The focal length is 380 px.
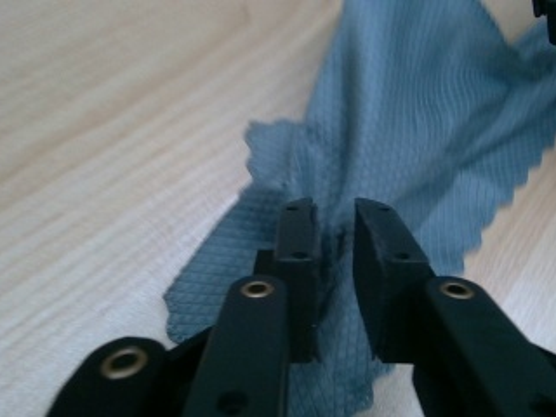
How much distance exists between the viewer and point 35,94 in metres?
0.162

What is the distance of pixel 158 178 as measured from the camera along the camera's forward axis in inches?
5.62

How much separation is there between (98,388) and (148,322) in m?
0.065

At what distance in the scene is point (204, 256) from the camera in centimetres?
11.5

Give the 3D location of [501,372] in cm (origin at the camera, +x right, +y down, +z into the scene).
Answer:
(2.9, 2.2, 4.8)

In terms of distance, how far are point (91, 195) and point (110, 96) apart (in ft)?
0.160

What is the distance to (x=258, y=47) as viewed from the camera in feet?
0.589

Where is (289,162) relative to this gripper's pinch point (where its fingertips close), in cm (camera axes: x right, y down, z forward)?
(-1.1, -2.4, 2.1)

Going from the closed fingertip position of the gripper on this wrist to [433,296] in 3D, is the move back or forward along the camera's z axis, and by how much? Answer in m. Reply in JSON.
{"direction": "back", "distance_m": 0.049}

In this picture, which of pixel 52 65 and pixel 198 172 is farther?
pixel 52 65

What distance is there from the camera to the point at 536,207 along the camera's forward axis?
139 mm

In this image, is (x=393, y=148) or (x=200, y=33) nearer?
(x=393, y=148)

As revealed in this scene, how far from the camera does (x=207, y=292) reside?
0.104 metres

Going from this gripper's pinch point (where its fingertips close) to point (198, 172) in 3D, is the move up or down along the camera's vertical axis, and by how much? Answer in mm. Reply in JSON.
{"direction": "up", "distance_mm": 21}

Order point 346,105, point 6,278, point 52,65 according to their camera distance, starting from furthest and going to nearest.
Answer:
1. point 52,65
2. point 346,105
3. point 6,278

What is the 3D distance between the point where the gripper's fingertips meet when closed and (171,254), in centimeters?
5.4

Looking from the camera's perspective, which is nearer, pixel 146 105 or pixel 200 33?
pixel 146 105

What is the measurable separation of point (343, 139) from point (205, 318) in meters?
0.079

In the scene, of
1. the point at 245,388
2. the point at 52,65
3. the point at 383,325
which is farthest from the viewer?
the point at 52,65

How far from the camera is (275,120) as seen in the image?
157 millimetres

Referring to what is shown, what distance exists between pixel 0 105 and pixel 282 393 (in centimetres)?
17.0

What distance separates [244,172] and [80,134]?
6.7 centimetres

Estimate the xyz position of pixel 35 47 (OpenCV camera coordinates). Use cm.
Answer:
(-11.0, -7.3, 17.6)

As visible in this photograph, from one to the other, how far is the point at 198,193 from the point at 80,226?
0.135ft

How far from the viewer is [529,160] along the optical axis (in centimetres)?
14.6

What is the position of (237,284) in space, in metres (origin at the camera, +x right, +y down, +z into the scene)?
(-0.007, 0.014, 0.069)

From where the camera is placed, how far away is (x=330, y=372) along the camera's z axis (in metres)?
0.094
